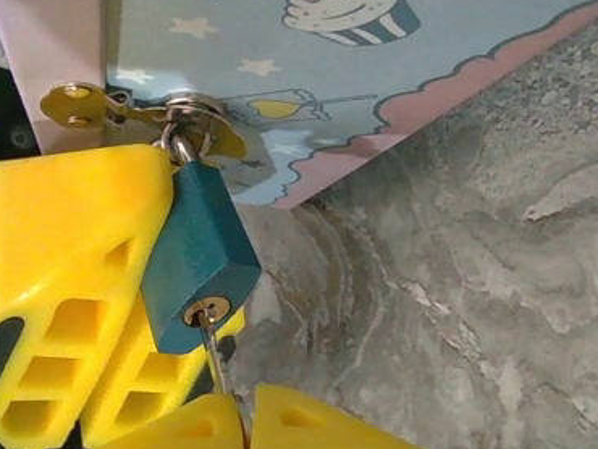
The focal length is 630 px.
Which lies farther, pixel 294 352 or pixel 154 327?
pixel 294 352

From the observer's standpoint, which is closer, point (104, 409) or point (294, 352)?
point (104, 409)

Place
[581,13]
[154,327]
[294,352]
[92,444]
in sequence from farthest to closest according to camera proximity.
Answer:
[294,352]
[92,444]
[154,327]
[581,13]

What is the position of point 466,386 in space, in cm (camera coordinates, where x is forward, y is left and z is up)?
(13.8, -3.5, -3.4)

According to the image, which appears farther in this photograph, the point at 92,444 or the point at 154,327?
the point at 92,444

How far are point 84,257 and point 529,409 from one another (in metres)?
0.086

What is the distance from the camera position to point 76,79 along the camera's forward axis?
0.103 meters

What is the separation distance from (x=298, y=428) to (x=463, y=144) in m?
0.089

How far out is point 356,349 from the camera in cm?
17.2

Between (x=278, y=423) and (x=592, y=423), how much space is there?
0.061m

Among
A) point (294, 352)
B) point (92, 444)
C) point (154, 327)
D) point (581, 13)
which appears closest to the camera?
point (581, 13)

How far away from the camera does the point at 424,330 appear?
15.1 cm

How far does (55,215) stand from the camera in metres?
0.107

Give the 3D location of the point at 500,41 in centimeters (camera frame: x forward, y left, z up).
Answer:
(9.2, -2.9, 2.6)

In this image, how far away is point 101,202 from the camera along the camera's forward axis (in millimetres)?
107

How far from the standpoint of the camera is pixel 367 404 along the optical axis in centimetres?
16.5

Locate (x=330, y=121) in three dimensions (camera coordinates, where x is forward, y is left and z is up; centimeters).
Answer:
(12.1, -0.6, 2.0)

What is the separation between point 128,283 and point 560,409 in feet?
0.263

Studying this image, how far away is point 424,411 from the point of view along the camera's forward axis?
14.8 cm

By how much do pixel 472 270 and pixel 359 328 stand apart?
42 millimetres

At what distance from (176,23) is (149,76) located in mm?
19

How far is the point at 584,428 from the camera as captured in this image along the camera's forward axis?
0.115 meters

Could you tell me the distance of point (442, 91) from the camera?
0.108 meters
